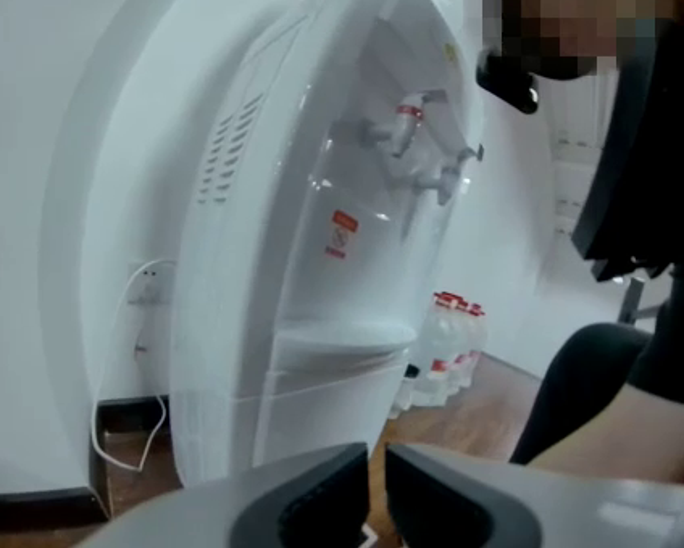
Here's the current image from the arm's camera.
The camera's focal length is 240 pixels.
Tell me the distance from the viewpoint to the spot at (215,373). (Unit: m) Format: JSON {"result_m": 0.195}
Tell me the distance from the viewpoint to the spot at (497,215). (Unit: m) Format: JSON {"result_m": 1.547}
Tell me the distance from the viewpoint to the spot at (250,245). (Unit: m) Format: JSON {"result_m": 0.166}
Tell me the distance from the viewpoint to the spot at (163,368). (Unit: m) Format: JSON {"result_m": 0.476}
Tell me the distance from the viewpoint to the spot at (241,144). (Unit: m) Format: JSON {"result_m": 0.227}
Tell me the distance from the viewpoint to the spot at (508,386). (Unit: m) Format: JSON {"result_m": 1.540}
